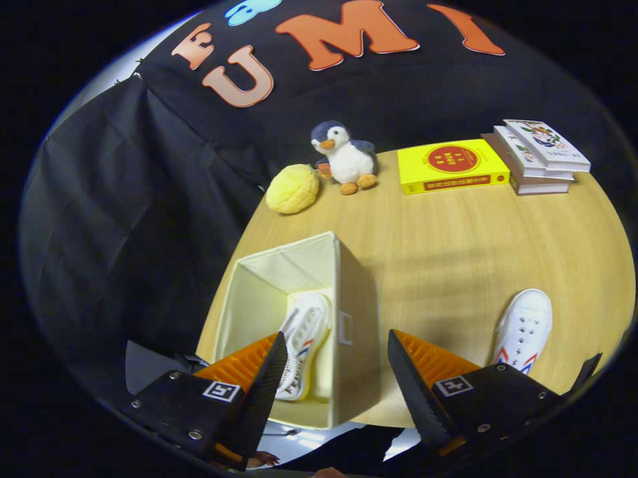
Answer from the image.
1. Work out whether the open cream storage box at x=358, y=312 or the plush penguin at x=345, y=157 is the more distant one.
plush penguin
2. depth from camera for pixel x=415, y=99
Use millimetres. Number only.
474
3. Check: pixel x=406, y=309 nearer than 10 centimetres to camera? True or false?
False
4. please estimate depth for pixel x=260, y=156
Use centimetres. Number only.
99.6
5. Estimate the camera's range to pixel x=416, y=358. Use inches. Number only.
3.7
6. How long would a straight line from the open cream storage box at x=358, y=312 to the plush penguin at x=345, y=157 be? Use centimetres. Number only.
42.7
